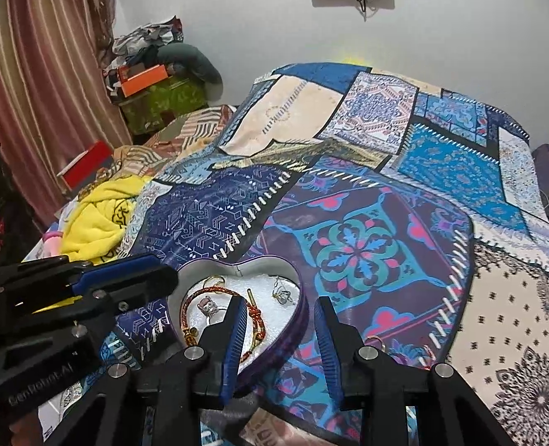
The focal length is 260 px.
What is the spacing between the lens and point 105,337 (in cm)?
8.0

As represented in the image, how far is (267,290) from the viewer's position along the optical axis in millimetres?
182

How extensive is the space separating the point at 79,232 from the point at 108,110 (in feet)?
4.86

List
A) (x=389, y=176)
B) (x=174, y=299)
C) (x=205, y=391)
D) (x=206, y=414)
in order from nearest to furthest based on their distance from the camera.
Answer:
(x=205, y=391)
(x=206, y=414)
(x=174, y=299)
(x=389, y=176)

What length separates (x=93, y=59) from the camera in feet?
3.86

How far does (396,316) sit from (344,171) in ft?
0.57

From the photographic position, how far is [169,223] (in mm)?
281

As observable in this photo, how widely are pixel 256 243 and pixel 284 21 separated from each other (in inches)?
55.86

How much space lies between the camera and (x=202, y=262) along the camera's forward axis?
0.643ft

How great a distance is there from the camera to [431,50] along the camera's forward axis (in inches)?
34.00

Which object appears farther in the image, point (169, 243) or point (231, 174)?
point (231, 174)

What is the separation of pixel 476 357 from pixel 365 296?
0.373ft

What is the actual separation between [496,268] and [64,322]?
0.985 feet

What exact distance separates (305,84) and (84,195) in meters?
0.80

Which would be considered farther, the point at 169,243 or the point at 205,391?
the point at 169,243

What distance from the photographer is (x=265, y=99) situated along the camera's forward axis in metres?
0.56

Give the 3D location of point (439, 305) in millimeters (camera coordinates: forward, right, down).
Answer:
(163, 130, 62)

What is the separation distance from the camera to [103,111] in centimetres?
136.5

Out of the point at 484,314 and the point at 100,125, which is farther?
the point at 100,125

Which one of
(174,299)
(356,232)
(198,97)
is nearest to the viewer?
(174,299)

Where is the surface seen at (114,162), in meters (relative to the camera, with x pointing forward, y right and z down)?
(0.875, -0.645, -0.255)

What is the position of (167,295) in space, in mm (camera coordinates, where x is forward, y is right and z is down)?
(131, -60, 40)

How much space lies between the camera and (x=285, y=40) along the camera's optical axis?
1180 millimetres
